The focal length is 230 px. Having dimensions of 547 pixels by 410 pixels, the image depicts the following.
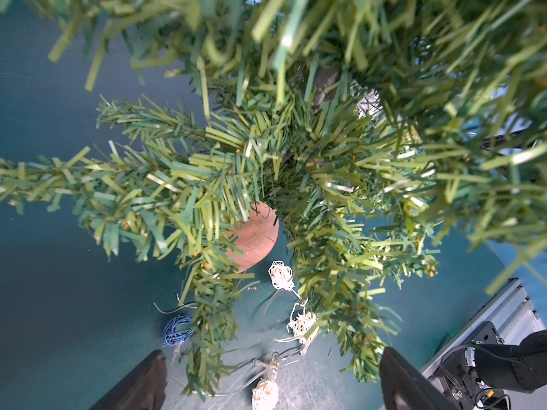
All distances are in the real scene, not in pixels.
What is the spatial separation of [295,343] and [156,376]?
0.234 metres

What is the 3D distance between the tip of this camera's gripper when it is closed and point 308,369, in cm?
22.6

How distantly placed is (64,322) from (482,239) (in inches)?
11.61

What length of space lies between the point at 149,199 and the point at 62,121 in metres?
0.265

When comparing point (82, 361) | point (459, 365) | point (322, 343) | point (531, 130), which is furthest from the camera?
point (459, 365)

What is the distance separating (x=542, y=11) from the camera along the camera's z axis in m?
0.052

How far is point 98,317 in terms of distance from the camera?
0.210 metres

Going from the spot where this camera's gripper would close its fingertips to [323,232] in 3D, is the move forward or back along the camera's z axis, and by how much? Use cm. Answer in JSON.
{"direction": "forward", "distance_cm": 2.3}

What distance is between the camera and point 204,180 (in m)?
0.103

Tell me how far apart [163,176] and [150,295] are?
187 mm

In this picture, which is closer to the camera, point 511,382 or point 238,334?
point 238,334

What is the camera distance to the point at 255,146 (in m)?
0.111

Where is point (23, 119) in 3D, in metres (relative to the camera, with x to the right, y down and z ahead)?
(-0.263, -0.084, 0.248)

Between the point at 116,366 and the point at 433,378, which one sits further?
the point at 433,378

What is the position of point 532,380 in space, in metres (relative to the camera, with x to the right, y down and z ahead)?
(0.355, 0.223, 0.298)

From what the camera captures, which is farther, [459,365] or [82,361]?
[459,365]

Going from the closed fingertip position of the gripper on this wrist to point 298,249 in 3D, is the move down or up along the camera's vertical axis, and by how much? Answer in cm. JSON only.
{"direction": "up", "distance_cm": 3.4}

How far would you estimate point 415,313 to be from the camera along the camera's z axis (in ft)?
1.222

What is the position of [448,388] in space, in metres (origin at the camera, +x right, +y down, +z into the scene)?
(0.277, 0.272, 0.345)

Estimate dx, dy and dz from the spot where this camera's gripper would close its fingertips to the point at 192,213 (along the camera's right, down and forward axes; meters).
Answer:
(-0.035, -0.053, 0.009)

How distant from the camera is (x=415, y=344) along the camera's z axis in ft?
1.150

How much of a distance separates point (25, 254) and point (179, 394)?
0.620ft

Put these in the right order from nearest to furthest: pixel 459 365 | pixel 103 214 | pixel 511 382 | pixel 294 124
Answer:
pixel 103 214 < pixel 294 124 < pixel 511 382 < pixel 459 365

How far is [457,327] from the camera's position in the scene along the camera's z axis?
15.88 inches

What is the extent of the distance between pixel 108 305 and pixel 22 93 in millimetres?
237

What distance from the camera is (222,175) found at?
105mm

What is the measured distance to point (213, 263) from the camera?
12.9 centimetres
